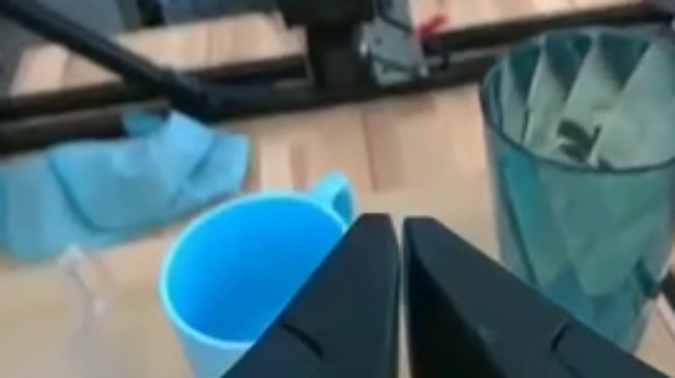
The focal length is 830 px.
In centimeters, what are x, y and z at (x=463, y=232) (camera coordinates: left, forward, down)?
(-7.3, 48.5, 2.4)

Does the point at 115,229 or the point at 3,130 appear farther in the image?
the point at 3,130

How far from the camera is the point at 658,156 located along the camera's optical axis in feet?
1.105

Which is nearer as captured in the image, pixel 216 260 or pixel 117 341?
pixel 216 260

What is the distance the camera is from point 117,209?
0.699 metres

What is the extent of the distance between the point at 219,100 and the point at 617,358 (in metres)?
0.739

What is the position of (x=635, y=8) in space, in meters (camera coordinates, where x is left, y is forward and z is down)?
(-0.303, 0.829, -0.184)

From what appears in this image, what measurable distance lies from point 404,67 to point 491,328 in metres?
0.723

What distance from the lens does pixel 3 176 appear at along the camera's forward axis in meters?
0.738

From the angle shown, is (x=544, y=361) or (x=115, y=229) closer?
(x=544, y=361)

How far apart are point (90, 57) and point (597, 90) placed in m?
0.524

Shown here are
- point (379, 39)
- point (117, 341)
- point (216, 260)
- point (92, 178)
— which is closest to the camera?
point (216, 260)

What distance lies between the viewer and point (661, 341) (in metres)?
0.413

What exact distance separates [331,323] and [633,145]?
0.299m

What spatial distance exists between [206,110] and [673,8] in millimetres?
475

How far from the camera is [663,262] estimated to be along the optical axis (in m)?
0.341

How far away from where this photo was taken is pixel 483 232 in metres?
0.482

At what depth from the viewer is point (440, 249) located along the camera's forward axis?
9.7cm

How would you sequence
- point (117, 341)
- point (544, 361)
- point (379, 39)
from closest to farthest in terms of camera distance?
point (544, 361)
point (117, 341)
point (379, 39)

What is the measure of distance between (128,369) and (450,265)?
376 millimetres

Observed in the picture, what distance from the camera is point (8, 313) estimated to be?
47.4 cm

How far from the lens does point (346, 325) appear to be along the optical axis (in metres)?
0.076

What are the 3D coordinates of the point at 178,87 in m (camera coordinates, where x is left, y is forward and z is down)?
(0.150, 0.778, -0.097)
